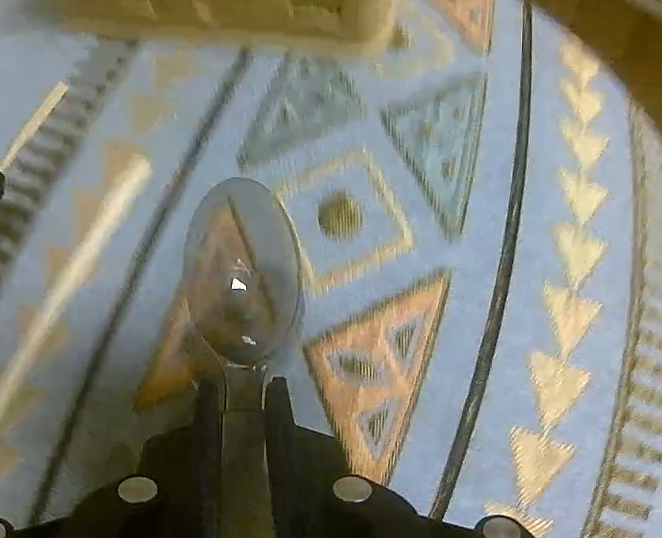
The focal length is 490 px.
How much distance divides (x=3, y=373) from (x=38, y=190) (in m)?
0.086

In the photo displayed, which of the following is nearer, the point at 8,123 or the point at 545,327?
the point at 545,327

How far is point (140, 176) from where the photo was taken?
0.194 m

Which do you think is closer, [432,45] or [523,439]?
[523,439]

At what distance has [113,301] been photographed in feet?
0.572

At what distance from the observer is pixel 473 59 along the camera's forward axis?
215mm

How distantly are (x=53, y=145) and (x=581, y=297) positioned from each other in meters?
0.244

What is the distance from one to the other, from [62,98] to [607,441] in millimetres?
292

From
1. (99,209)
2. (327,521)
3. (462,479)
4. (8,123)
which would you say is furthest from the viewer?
(8,123)

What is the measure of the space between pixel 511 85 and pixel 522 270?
0.302ft

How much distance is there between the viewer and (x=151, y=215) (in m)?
0.187

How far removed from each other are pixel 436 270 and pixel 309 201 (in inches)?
2.17

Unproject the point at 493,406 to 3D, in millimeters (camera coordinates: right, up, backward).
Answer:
(59, -47, -161)

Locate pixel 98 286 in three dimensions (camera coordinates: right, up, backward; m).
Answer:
(-0.091, -0.007, -0.177)

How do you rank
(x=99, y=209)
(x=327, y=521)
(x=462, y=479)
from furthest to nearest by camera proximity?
(x=99, y=209), (x=462, y=479), (x=327, y=521)

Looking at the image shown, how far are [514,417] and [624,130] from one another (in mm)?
149

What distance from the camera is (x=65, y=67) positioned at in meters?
0.222

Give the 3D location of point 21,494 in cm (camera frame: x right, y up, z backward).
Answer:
(-11.6, -8.8, -14.6)

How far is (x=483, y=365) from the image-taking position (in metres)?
0.166

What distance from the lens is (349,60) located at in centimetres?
21.4

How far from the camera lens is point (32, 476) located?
14.9cm

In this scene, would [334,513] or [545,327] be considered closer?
[334,513]

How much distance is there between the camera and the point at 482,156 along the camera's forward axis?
19.6 cm
